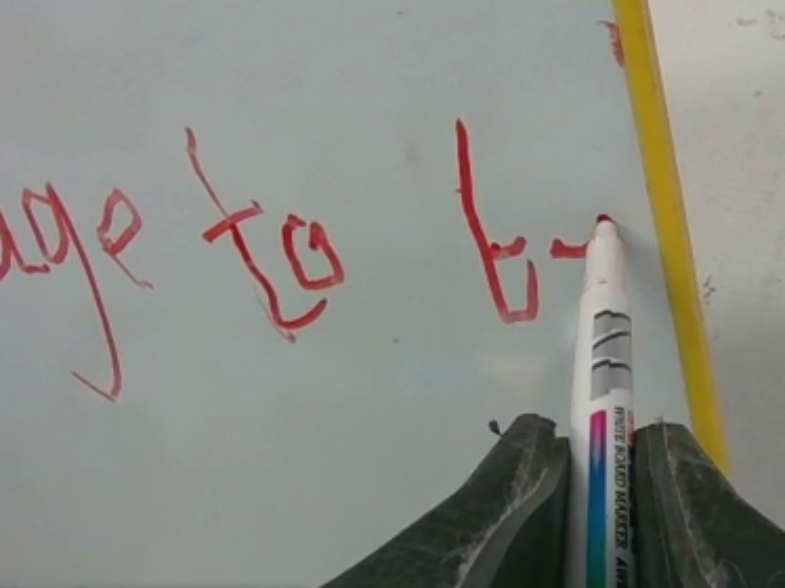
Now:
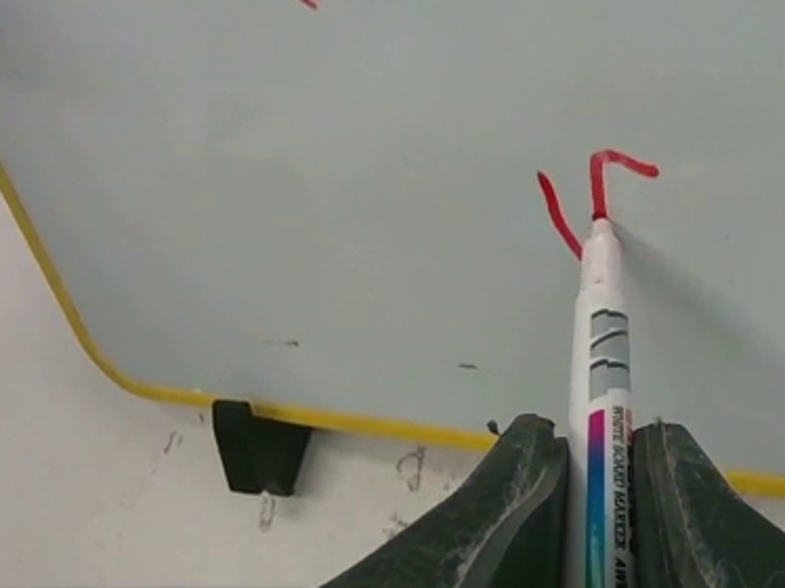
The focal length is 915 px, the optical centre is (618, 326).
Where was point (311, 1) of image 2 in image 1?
[110, 396]
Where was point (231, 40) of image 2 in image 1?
[51, 415]
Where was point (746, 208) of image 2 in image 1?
hidden
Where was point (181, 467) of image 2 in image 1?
out of view
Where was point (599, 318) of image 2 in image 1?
moved
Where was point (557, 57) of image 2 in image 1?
[289, 443]
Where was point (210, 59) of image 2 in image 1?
[35, 426]
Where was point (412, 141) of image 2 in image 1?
[195, 489]
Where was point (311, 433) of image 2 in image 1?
out of view
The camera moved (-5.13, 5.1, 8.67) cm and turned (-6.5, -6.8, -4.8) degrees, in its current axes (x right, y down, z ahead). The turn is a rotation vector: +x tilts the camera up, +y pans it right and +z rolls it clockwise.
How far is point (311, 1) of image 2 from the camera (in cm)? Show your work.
Same point in image 1: (110, 396)
Lens distortion: small
Without the rotation = (110, 396) rotated by (6.5, 6.8, 4.8) degrees = (244, 255)
Disparity in y = 255 - 1 = 254 px
Pixels from centre = 255 - 326 = -71 px
Depth = (focal length * move down - pixels from centre * move ahead) / disparity = (915 * 5.1 - (-71) * 8.67) / 254 = (4666.5 - (-615.57)) / 254 = 5282.07 / 254 = 20.8 cm
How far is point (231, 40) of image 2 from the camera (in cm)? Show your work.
Same point in image 1: (51, 415)
Lens distortion: small
Without the rotation = (51, 415) rotated by (6.5, 6.8, 4.8) degrees = (192, 268)
Disparity in y = 268 - 40 = 228 px
Pixels from centre = 268 - 326 = -58 px
Depth = (focal length * move down - pixels from centre * move ahead) / disparity = (915 * 5.1 - (-58) * 8.67) / 228 = (4666.5 - (-502.86)) / 228 = 5169.36 / 228 = 22.7 cm
